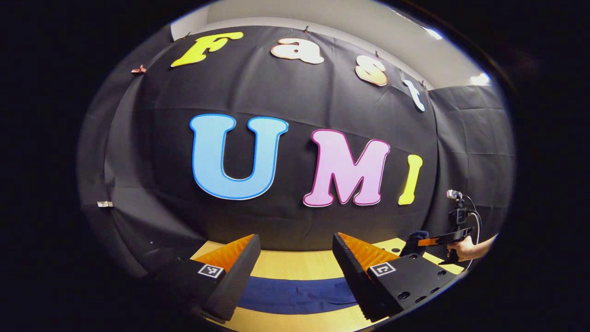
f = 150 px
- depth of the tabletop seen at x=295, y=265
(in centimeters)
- I'd say 50.6 cm.
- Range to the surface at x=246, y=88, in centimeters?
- Roughly 42.5 cm from the viewpoint.
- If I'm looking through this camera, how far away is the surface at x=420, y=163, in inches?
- That's 23.8 in.
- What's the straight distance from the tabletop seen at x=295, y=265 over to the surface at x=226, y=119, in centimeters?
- Looks like 69.5 cm.
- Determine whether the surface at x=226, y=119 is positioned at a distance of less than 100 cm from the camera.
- Yes
